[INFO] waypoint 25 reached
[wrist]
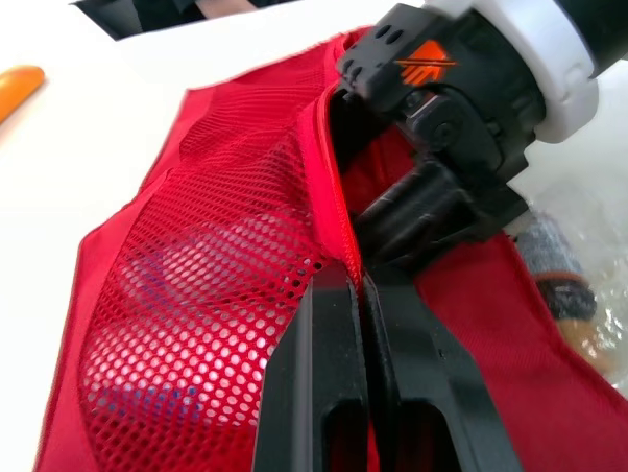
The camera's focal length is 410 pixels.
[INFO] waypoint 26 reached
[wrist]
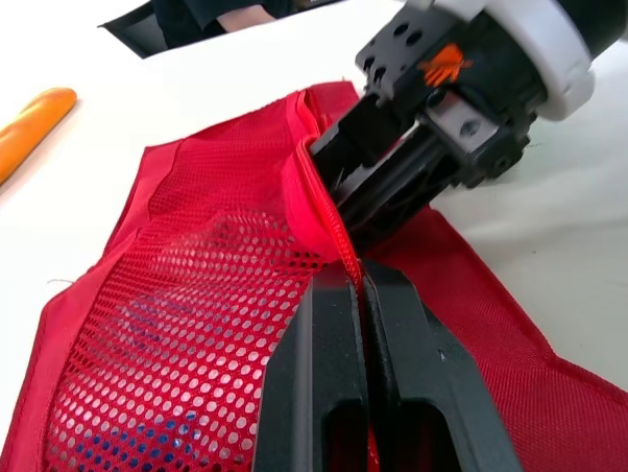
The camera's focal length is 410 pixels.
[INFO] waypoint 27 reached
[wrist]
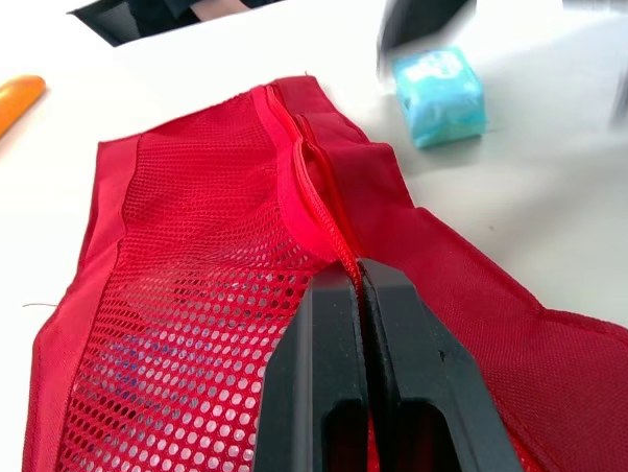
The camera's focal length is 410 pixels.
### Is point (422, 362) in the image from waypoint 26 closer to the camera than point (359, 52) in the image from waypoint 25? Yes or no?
Yes

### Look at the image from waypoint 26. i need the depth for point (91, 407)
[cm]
12.8

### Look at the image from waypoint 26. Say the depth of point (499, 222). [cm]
18.0

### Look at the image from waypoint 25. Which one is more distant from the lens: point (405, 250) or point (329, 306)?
point (405, 250)

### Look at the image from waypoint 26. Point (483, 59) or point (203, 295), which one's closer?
point (483, 59)

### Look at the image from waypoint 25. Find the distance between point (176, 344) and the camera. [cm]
12.2

